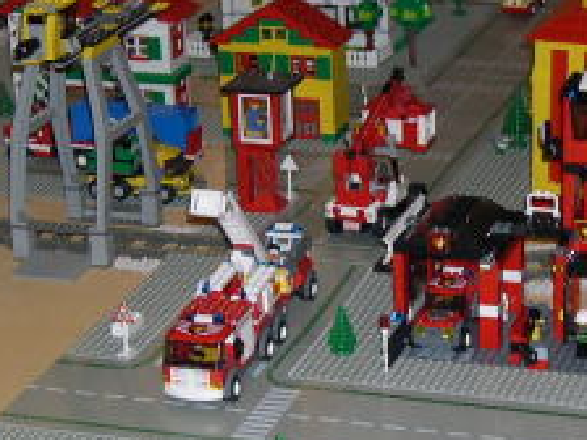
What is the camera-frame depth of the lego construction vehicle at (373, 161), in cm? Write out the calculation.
Edge pixels: (417, 91), (331, 233)
Actual size across the line of sight ≈ 16.5 cm
Apparent size = √((417 − 331)² + (233 − 91)²) = 166 px
Focal length ≈ 2030 px
Depth = focal length × actual size ÷ apparent size = 2030 × 16.5 ÷ 166 = 201.8 cm
